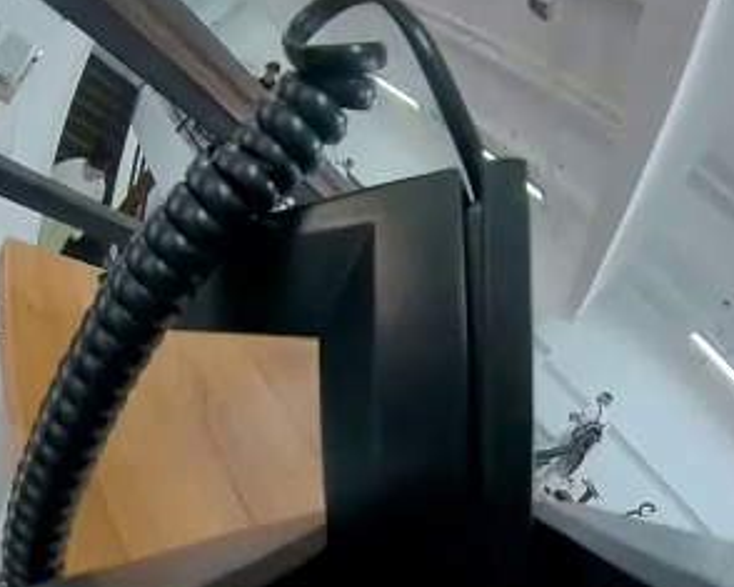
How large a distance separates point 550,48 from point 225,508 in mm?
4426

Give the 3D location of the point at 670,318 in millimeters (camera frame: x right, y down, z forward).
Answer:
(4346, 322, 4345)

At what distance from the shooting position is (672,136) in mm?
1401

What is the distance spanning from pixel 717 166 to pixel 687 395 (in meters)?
3.419

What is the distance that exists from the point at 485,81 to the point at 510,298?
5.457 m

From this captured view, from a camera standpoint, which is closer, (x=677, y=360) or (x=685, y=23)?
(x=685, y=23)

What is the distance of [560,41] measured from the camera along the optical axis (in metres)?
3.007

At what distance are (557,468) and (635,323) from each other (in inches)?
117.58

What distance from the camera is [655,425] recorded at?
13.536 feet

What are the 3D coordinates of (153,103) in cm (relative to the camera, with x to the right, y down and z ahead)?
(-296.7, -256.4, 470.9)

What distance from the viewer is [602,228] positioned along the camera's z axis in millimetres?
2332

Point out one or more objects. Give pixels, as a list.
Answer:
- telephone (415, 393)

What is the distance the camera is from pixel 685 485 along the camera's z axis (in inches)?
144.56

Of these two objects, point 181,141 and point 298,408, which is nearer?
point 298,408

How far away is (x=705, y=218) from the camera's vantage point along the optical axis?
2889 millimetres

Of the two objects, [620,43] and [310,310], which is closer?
[310,310]

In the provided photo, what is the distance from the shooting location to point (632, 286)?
15.574ft

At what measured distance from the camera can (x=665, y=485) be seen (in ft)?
12.490
